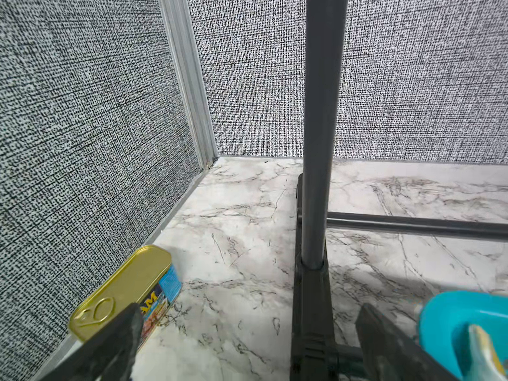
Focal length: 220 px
Query: How much more forward travel do the fingers need to be level with the gold-lidded tin seen at (125, 294)?
(1) 8.1cm (2) 11.7cm
Result: (1)
Query: What direction, left or right, puts the gripper in line with the gold-lidded tin seen at (125, 294)?
(1) right (2) left
Result: (2)
